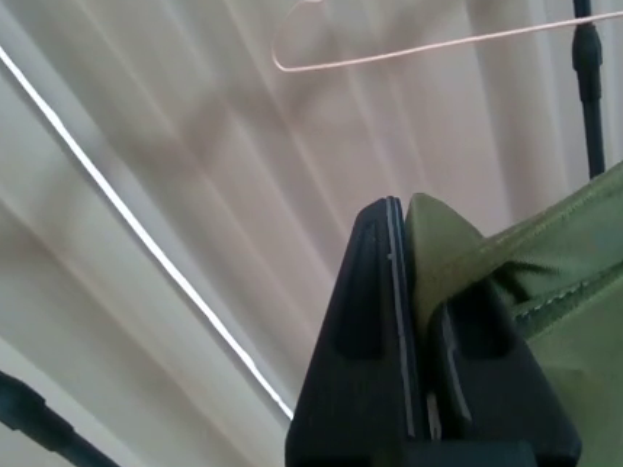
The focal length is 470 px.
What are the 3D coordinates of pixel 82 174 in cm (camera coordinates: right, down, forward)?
(-29.9, -7.7, 65.8)

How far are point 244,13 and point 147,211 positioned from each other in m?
0.306

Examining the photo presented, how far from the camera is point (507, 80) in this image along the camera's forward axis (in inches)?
33.07

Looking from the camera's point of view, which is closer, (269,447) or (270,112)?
(270,112)

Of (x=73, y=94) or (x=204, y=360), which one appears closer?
(x=73, y=94)

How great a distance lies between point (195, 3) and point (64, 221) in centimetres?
33.7

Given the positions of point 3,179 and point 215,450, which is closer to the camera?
point 3,179

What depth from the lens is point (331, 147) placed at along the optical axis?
774mm

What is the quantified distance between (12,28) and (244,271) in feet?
1.446

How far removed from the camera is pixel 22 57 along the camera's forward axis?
0.582 meters

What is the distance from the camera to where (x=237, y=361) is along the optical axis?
0.878 metres

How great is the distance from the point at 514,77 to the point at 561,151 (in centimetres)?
22.7

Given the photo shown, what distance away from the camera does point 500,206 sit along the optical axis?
962 mm

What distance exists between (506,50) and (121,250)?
722 millimetres

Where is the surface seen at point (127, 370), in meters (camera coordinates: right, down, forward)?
(-0.293, 0.220, 0.790)

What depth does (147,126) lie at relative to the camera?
66.2cm

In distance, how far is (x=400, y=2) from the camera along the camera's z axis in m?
0.711

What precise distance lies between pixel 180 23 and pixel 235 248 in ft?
1.106

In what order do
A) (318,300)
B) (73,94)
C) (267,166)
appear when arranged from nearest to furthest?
(73,94), (267,166), (318,300)

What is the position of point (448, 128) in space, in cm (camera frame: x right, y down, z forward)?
(24.8, -19.2, 83.9)

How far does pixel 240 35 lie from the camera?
65.6 centimetres

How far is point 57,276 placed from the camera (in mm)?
695

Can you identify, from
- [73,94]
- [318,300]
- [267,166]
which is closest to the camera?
[73,94]
